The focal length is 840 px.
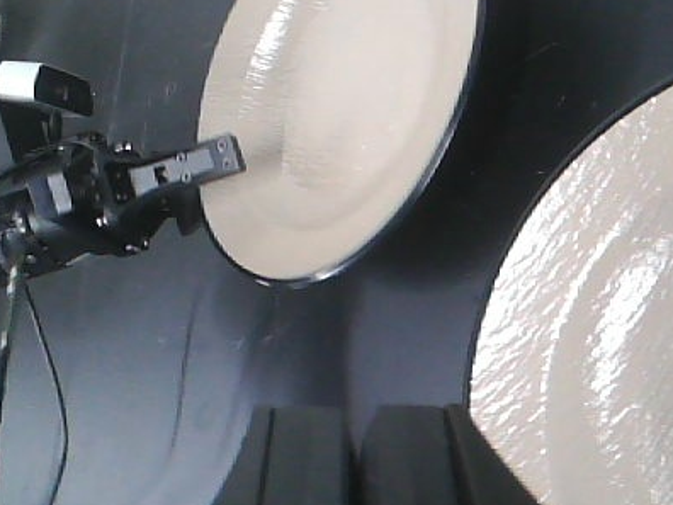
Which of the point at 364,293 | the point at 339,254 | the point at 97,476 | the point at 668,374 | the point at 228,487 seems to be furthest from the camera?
the point at 97,476

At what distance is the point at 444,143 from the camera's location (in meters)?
0.324

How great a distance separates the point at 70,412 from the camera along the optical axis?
2.155 ft

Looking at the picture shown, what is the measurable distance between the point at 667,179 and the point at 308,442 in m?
0.210

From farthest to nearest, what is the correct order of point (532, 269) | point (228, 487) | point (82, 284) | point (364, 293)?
1. point (82, 284)
2. point (364, 293)
3. point (532, 269)
4. point (228, 487)

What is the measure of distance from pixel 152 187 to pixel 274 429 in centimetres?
36.0

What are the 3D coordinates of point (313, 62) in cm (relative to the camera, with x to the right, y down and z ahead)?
(-1.2, -9.9, 43.8)

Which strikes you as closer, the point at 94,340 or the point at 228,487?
the point at 228,487

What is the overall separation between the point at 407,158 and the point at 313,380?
144mm

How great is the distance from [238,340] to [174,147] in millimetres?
189

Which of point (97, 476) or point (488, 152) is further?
point (97, 476)

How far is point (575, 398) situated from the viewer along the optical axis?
28.4 centimetres

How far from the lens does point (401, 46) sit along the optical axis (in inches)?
15.11

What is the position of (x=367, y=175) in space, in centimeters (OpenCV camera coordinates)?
(1.5, -3.5, 38.9)

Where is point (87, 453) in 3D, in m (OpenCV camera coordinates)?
(-0.181, 0.146, 0.622)

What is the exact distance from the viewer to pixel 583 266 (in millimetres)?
289

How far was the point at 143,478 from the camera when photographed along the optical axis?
554 millimetres

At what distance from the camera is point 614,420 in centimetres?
27.6

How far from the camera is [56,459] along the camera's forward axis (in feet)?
2.154

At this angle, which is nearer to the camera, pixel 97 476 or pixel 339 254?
pixel 339 254

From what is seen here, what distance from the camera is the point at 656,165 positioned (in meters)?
0.272

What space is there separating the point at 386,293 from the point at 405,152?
83 mm

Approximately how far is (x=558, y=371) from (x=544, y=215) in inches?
2.19
